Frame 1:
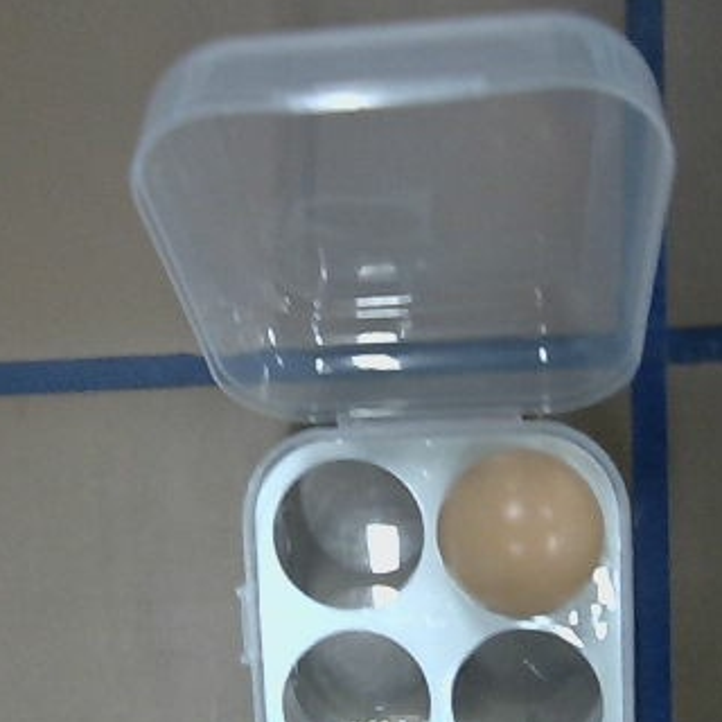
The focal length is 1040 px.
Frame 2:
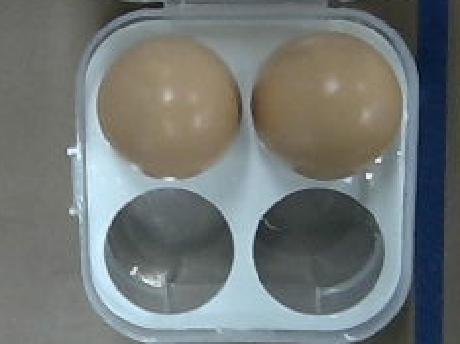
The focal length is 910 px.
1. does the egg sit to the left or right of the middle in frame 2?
right
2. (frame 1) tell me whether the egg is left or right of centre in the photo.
right
